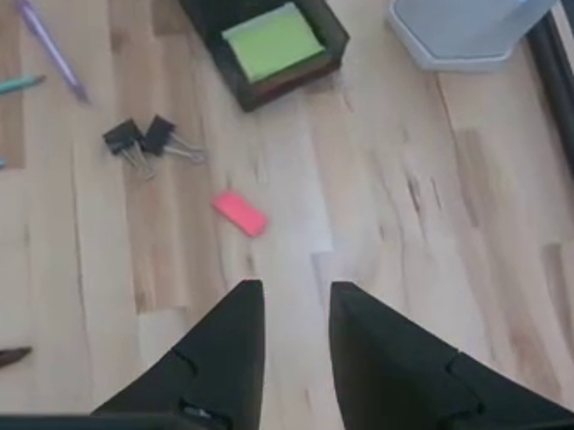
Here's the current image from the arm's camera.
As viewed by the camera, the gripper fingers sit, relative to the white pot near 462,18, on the left.
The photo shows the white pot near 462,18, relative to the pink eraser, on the right.
